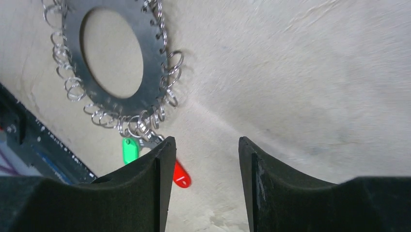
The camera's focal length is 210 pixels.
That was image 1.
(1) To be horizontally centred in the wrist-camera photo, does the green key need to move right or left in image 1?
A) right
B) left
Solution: A
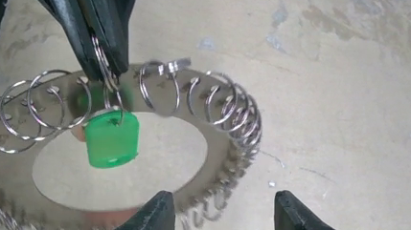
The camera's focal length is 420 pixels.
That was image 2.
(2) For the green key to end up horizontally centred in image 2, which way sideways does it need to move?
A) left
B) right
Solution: B
